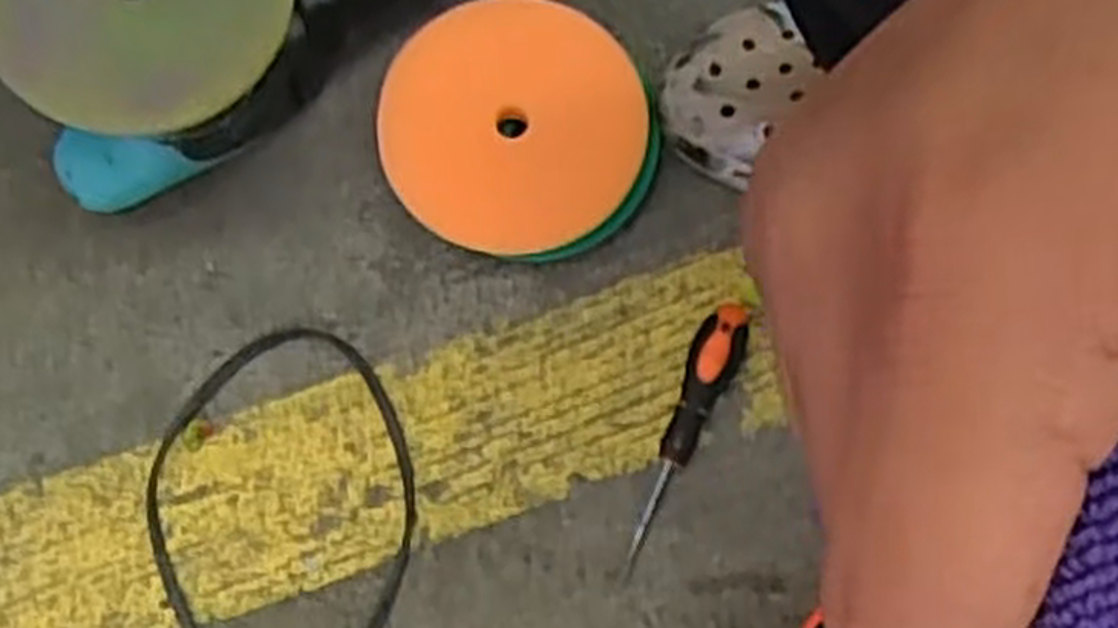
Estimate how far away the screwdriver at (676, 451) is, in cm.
67.1
